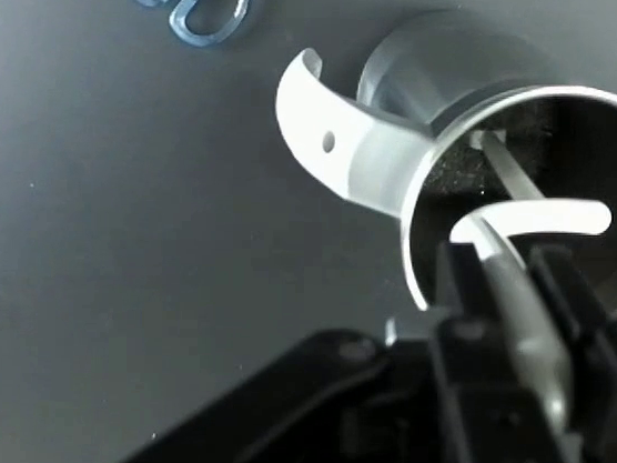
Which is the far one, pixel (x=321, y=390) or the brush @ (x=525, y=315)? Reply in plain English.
When pixel (x=321, y=390) and the brush @ (x=525, y=315) are compared by camera distance, the farther is the brush @ (x=525, y=315).
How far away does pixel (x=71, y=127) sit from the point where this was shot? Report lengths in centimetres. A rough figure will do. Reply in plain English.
From the lens, pixel (x=71, y=127) is about 46 cm away.
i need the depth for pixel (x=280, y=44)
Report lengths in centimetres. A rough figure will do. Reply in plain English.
Measured from the camera, pixel (x=280, y=44) is 44 cm away.
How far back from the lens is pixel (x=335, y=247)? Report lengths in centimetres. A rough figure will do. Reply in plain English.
Pixel (x=335, y=247) sits 47 cm from the camera.
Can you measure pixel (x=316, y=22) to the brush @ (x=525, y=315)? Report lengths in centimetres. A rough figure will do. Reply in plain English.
Pixel (x=316, y=22) and the brush @ (x=525, y=315) are 32 cm apart.
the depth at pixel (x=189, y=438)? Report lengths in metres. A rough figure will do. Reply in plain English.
The range from the camera to pixel (x=189, y=438) is 0.10 m.
